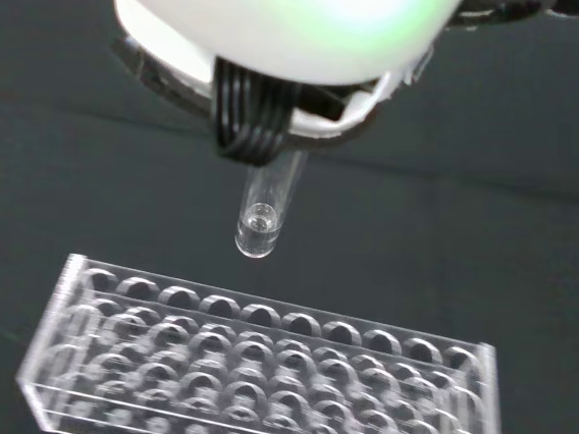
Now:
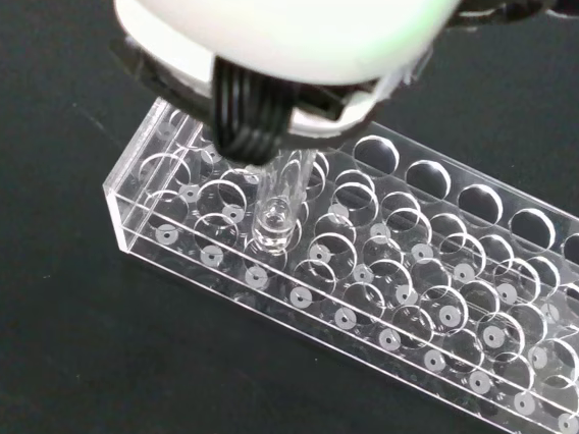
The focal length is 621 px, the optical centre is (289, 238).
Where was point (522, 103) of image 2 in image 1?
[339, 248]
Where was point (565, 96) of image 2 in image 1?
[369, 236]
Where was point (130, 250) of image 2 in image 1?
[55, 429]
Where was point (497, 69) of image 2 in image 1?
[316, 228]
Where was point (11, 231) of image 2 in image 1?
out of view
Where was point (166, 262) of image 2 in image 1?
[83, 431]
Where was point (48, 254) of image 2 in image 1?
out of view
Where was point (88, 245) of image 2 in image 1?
[18, 433]
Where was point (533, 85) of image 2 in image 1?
[344, 233]
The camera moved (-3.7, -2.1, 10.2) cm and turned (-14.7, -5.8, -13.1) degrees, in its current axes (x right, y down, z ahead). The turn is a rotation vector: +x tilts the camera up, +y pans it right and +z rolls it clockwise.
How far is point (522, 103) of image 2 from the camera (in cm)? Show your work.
Same point in image 1: (339, 248)
Lens distortion: small
Corrected for the turn = (339, 248) rotated by (14.7, 5.8, 13.1) degrees = (420, 105)
Parallax in x = 420 − 522 = -102 px
Pixels from centre = 420 − 289 = 131 px
Depth = (focal length × move right − pixels from centre × move ahead) / parallax = (621 × (-3.7) − 131 × 10.2) / (-102) = (-2297.7 − 1336.2) / (-102) = -3633.9 / (-102) = 35.6 cm
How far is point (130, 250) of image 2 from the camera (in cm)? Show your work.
Same point in image 1: (55, 429)
Lens distortion: small
Corrected for the turn = (55, 429) rotated by (14.7, 5.8, 13.1) degrees = (114, 215)
Parallax in y = 215 − 250 = -35 px
Pixels from centre = 215 − 238 = -23 px
Depth = (focal length × move down − pixels from centre × move ahead) / parallax = (621 × (-2.1) − (-23) × 10.2) / (-35) = (-1304.1 − (-234.6)) / (-35) = -1069.5 / (-35) = 30.6 cm
